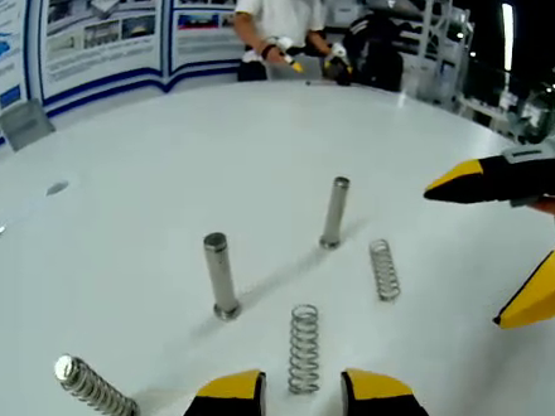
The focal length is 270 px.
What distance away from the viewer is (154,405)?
0.099 meters

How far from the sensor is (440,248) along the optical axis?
0.697 ft

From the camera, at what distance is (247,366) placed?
125mm

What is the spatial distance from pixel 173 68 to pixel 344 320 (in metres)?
2.282

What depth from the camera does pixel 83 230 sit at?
21.8cm

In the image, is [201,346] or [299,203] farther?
[299,203]

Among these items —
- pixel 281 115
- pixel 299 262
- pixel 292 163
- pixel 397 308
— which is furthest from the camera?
pixel 281 115

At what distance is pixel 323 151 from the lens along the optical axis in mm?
387

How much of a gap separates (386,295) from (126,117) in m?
0.740

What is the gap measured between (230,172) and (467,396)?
315 millimetres

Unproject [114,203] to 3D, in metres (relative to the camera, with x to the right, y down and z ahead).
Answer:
(-0.181, -0.011, 0.257)

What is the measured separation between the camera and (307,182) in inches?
11.88

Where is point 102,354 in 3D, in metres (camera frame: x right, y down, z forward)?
(-0.109, 0.083, 0.119)

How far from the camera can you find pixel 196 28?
1783 mm

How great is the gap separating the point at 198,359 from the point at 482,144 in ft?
3.093

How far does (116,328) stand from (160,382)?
50mm

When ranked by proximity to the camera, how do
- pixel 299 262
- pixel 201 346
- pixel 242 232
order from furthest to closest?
1. pixel 242 232
2. pixel 299 262
3. pixel 201 346

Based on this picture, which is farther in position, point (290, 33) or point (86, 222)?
point (290, 33)

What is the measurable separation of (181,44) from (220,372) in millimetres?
2322

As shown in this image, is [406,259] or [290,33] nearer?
[406,259]

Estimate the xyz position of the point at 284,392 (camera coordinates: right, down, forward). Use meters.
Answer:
(0.002, 0.093, 0.112)

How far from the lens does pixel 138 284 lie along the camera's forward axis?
16.8 centimetres

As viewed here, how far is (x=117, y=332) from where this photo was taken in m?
0.134
